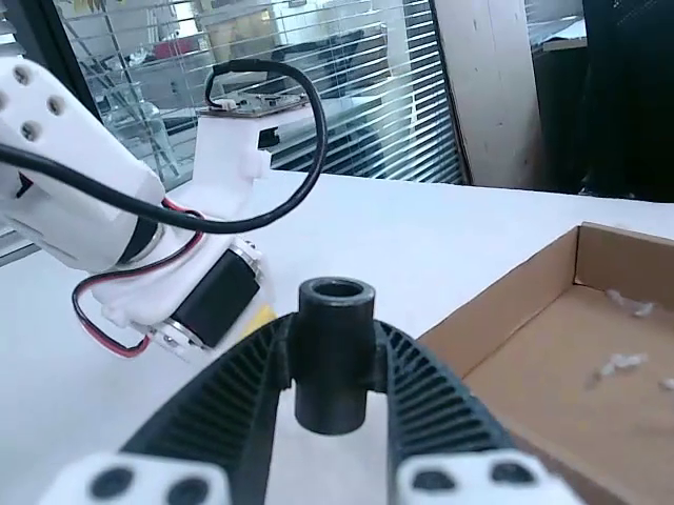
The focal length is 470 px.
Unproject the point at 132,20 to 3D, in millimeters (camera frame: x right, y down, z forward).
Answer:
(-315, -338, 692)

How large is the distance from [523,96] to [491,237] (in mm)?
751

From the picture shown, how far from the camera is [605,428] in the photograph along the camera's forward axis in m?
0.202

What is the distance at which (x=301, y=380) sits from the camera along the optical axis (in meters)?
0.121

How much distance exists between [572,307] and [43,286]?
1.633 feet

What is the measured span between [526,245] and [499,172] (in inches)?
29.50

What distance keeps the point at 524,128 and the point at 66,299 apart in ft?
3.064

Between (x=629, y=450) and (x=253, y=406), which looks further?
(x=629, y=450)

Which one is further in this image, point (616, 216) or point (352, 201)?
point (352, 201)

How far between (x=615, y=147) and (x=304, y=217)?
35.9 centimetres

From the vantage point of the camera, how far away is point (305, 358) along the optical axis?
0.386ft

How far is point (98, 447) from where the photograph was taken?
0.868 ft

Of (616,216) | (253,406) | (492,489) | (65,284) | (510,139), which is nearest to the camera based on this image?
(492,489)

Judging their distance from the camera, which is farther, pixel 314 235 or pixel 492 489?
pixel 314 235

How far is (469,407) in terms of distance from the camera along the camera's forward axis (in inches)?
3.54

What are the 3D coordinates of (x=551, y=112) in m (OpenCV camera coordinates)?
(0.465, -0.324, 1.097)

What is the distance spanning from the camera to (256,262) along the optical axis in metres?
0.198

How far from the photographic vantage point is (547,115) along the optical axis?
109.8 centimetres

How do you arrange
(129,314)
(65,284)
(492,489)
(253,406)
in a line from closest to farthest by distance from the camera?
(492,489)
(253,406)
(129,314)
(65,284)

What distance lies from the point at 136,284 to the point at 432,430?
132 millimetres

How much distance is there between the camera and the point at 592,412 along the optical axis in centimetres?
21.0

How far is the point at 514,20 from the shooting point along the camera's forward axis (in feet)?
3.113

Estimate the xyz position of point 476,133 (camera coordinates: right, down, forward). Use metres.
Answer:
(0.272, -0.256, 1.016)
